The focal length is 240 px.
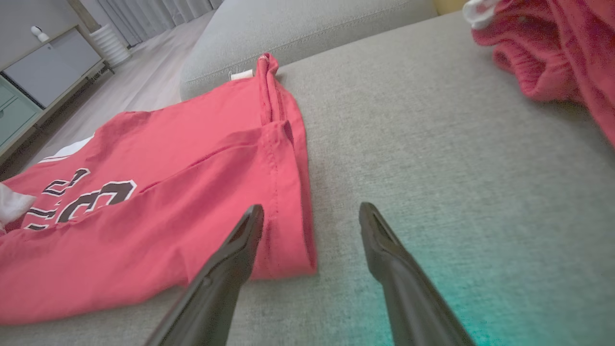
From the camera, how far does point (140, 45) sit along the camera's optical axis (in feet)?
9.726

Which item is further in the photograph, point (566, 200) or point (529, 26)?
point (529, 26)

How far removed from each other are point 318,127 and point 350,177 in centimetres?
5.4

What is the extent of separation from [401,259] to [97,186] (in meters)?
0.254

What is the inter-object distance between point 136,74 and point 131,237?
2634 millimetres

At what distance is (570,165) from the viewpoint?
102 millimetres

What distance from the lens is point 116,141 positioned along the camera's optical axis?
0.823ft

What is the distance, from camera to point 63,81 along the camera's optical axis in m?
1.866

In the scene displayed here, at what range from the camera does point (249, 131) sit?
0.141 metres

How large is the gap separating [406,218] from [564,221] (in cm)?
6.1

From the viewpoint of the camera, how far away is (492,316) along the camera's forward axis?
0.264ft

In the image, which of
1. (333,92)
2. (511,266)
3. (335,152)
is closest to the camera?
(511,266)

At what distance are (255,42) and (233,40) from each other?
5.9 cm

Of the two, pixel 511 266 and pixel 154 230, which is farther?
pixel 154 230

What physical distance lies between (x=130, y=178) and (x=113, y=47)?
11.311 ft

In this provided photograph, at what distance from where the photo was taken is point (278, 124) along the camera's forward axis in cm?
13.9

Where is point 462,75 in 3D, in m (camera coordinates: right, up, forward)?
(0.106, 0.080, 0.160)

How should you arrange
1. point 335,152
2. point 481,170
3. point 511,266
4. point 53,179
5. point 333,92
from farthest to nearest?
point 53,179 > point 333,92 > point 335,152 > point 481,170 > point 511,266

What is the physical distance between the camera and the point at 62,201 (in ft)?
0.674

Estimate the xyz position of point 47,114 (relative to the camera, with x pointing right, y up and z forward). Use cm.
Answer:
(-201.2, 59.8, 172.1)

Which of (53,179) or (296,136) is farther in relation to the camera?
(53,179)

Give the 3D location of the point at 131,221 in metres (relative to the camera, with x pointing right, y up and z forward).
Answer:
(-0.109, -0.018, 0.144)

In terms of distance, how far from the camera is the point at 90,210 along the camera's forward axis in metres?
0.180
